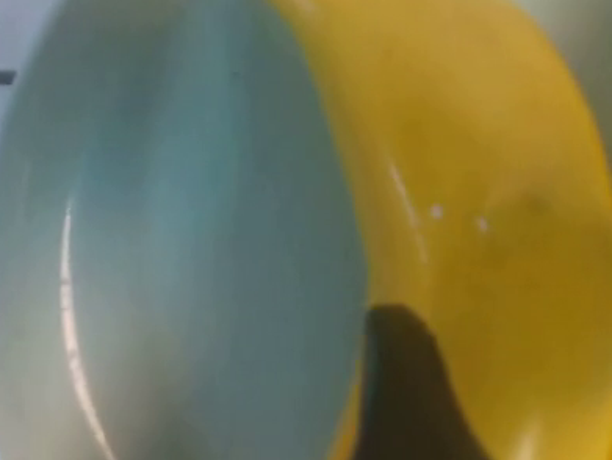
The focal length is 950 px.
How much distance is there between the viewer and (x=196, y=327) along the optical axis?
0.177 meters

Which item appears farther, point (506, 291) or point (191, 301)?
point (191, 301)

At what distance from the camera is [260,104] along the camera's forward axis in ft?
0.540

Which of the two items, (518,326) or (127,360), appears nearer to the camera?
(518,326)

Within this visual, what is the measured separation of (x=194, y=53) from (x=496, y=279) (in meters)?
0.063

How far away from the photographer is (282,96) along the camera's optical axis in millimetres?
164

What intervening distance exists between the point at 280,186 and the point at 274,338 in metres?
0.029

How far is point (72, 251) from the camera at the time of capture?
168mm

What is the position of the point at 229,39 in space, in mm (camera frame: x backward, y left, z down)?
(-160, 13, -32)

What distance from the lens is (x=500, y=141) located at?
5.47 inches

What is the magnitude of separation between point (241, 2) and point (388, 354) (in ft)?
0.252

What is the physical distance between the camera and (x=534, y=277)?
0.460 ft

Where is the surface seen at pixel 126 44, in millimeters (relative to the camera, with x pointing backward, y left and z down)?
(-154, 30, -31)

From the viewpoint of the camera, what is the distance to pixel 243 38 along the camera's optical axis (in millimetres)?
160

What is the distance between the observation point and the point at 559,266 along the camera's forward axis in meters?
0.142

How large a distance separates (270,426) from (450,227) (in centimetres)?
6.4

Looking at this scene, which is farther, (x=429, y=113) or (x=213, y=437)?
(x=213, y=437)

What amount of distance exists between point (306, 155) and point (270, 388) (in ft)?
0.148

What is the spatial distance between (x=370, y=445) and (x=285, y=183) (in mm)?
92

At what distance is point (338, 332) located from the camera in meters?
0.178

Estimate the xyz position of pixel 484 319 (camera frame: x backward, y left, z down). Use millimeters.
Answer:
(-138, -25, 13)
